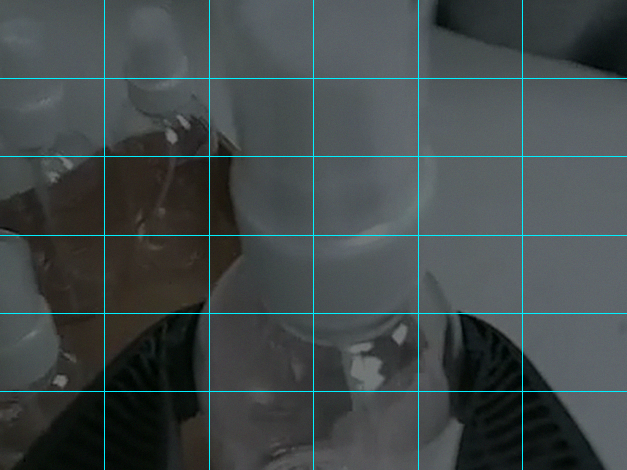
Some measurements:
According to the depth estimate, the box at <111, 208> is 306 millimeters from the camera.
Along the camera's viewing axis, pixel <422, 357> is 116 millimeters out.
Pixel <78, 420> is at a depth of 101 millimeters.
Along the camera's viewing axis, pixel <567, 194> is 421 millimeters out.
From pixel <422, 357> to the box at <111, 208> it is 219 millimeters.
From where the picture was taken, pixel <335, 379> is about 112 millimeters away.
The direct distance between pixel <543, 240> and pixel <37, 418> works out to 285 millimeters.
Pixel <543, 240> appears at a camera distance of 398 millimeters.
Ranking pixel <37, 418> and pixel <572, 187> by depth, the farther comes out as pixel <572, 187>.
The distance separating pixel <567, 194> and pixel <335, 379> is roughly 346 millimeters.
